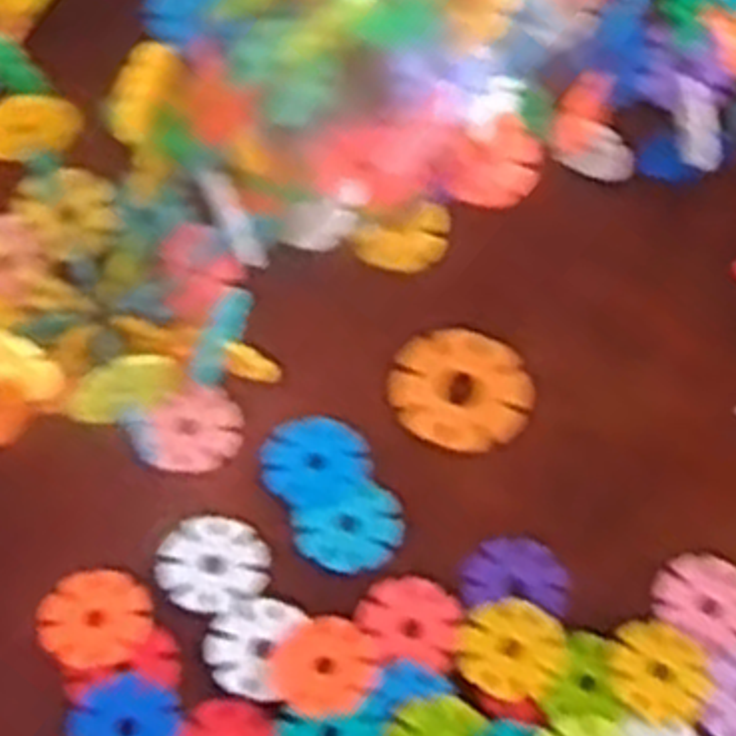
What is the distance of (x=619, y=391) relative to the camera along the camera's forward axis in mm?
518

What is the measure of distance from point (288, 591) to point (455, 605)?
54 mm

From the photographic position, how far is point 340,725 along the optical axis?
1.550 ft

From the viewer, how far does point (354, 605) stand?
488 millimetres

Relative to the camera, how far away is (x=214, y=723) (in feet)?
1.544

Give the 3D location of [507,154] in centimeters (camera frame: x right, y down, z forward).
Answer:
(4.5, -6.9, 48.4)

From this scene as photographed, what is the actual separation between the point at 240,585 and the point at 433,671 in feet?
0.221

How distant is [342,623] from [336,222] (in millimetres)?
127

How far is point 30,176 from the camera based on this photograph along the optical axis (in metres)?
0.504

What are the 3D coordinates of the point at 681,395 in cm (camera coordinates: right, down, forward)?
(10.6, 0.9, 51.5)

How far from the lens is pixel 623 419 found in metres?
0.514

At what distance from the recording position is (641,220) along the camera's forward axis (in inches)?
21.40

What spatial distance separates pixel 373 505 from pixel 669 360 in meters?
0.114

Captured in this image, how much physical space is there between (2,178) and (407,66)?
14.4 cm

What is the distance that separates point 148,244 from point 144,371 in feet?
0.253

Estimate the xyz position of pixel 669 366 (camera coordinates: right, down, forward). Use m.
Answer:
(0.103, -0.001, 0.520)

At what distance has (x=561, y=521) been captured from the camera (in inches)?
19.83

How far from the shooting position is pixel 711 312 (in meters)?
0.527
